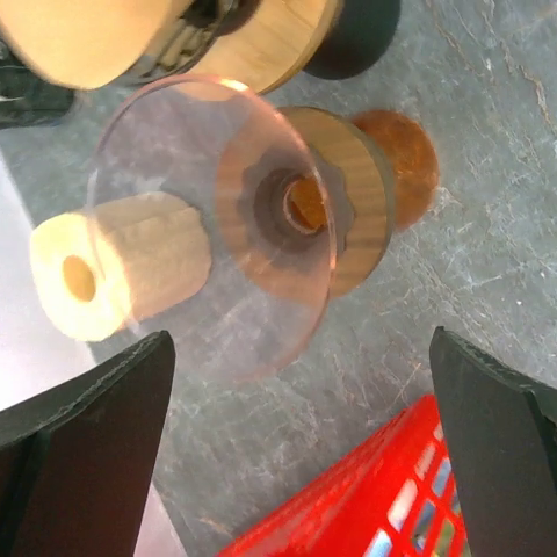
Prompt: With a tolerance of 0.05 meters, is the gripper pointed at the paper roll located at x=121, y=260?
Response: No.

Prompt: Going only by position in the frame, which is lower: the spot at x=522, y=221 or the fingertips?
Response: The fingertips.

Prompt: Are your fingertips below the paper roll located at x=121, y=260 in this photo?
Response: Yes.

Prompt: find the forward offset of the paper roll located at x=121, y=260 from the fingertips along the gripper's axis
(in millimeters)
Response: 65

